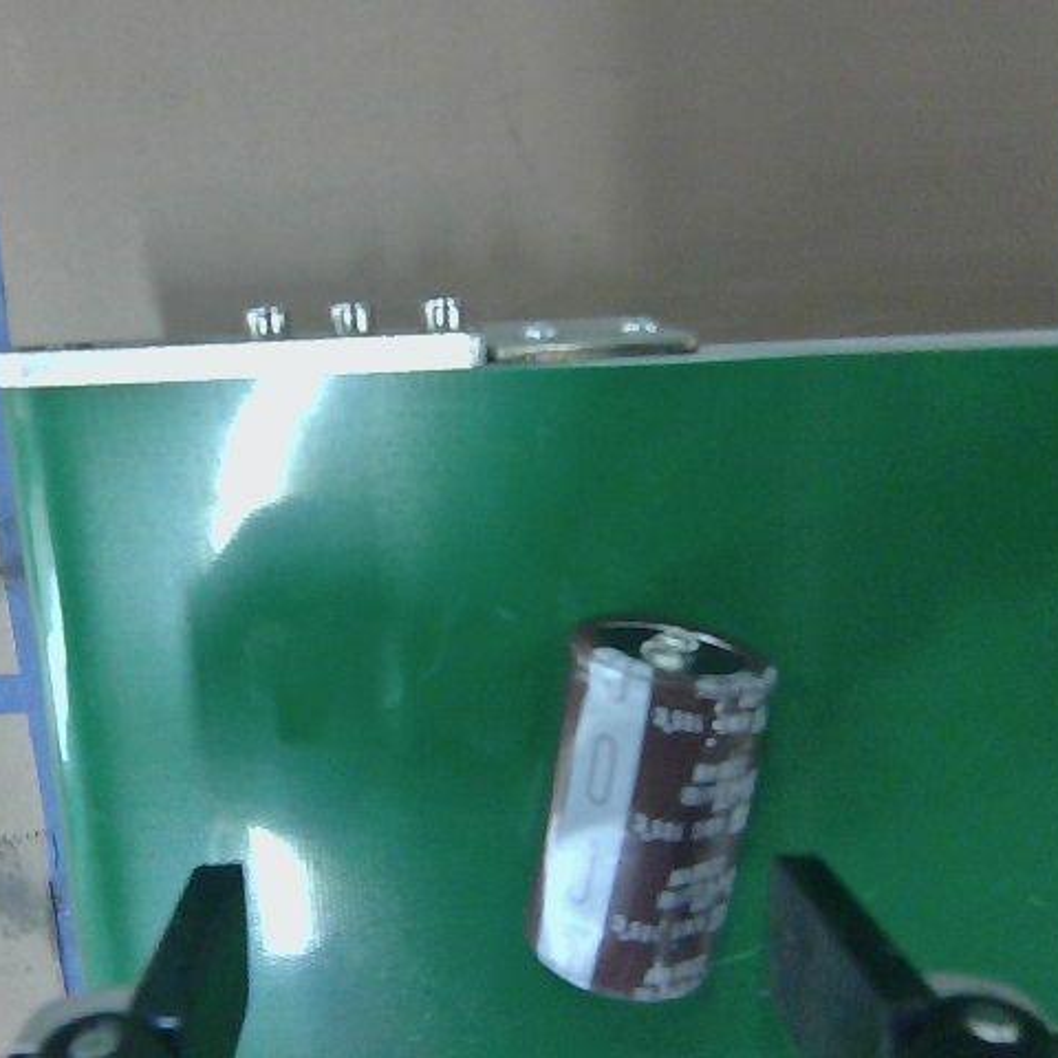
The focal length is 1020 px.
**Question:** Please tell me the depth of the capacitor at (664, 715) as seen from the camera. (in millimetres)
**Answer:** Around 162 mm.

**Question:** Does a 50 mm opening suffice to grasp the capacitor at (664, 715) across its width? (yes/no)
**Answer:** yes

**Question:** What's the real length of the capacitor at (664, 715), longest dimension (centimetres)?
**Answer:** I'd say 6.6 cm.

